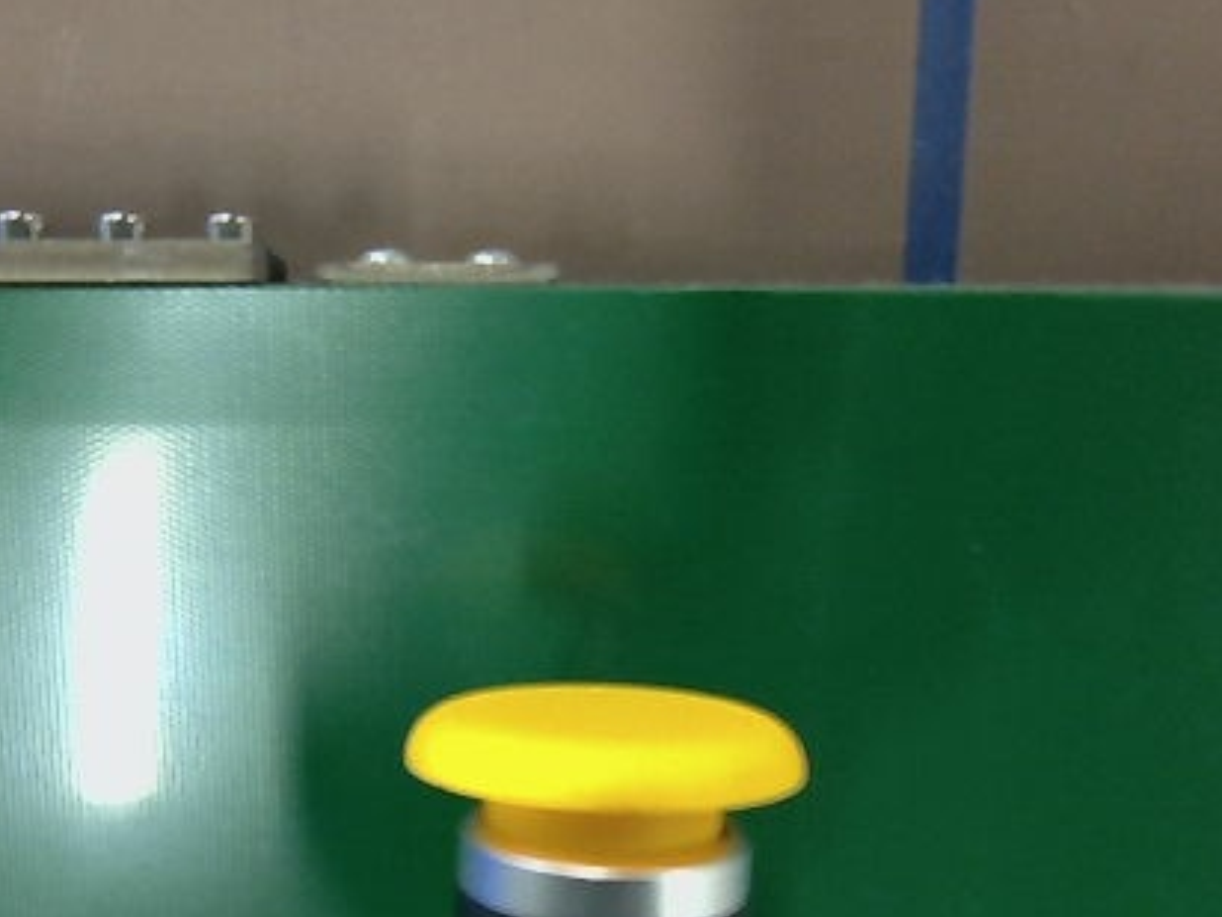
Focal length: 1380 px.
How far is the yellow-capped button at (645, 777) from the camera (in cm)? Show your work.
Real size ≈ 4.4 cm
Endpoints: (406, 762), (799, 788)
Apparent size = √((799 − 406)² + (788 − 762)²) = 394 px
Distance = focal length × real size / apparent size = 1380 × 4.4 / 394 = 15.4 cm
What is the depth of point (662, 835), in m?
0.14
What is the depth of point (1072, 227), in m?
0.25
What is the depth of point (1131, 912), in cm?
19.9
